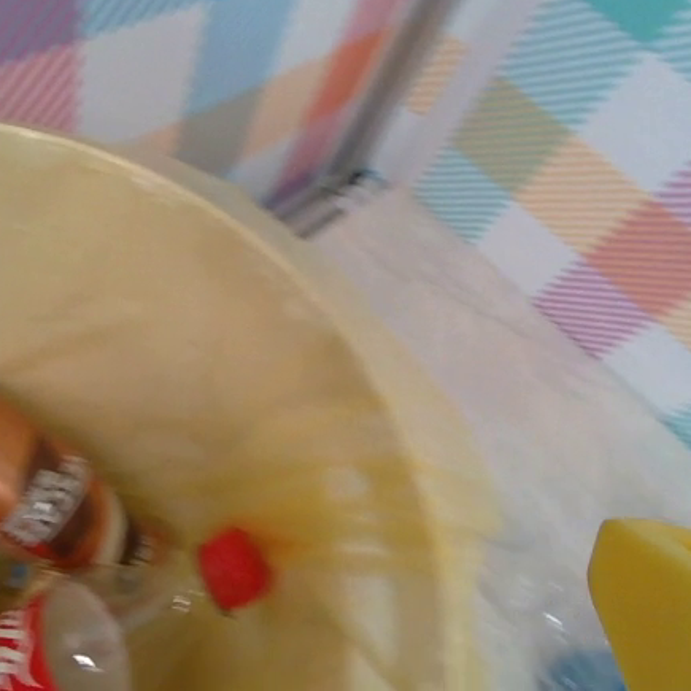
Answer: to be horizontally centred in the photo, the brown label at (10, 491) moves right.
The brown label at (10, 491) is the target; the vertical direction the red label at (10, 658) needs to travel in the image is up.
The correct sideways move for the gripper to avoid the red label at (10, 658) is to the right.
In this photo, the way the red label at (10, 658) must go, left or right, to reach the red cap at (232, 567) is right.
